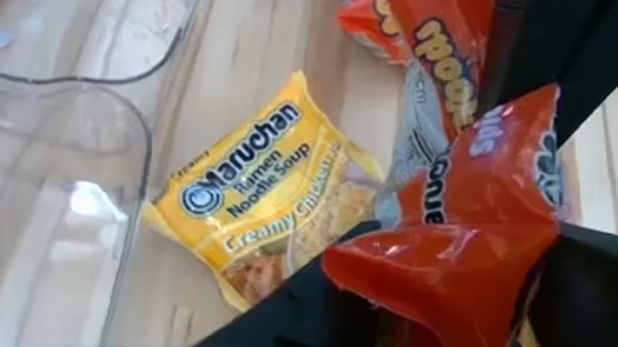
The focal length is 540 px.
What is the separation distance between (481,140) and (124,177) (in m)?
0.301

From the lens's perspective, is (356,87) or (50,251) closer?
(50,251)

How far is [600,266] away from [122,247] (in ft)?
1.040

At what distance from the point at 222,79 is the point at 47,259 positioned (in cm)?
16.2

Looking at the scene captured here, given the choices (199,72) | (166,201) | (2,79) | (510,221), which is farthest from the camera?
(199,72)

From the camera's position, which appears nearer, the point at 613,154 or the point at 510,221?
the point at 510,221

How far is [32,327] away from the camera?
0.321 meters

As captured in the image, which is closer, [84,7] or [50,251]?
[50,251]

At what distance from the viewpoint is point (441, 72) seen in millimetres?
136

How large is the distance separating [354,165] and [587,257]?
29.5cm

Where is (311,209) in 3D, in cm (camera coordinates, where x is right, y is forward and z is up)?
(0.3, 34.4, -2.2)

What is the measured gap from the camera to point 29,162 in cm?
35.3

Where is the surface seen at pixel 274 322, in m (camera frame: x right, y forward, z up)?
(-0.004, 0.067, -0.018)

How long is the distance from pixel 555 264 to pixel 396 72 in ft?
1.269

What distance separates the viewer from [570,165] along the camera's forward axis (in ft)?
1.516

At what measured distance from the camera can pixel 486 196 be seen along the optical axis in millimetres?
95

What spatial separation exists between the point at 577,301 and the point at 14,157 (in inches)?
13.84

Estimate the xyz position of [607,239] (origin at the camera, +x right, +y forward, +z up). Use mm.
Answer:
(47, 79, -11)

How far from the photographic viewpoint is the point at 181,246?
35.5cm

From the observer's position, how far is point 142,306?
337 millimetres

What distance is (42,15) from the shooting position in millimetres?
390

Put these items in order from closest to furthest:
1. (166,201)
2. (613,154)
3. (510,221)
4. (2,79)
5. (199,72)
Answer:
1. (510,221)
2. (166,201)
3. (2,79)
4. (199,72)
5. (613,154)

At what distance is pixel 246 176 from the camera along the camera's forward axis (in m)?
0.345
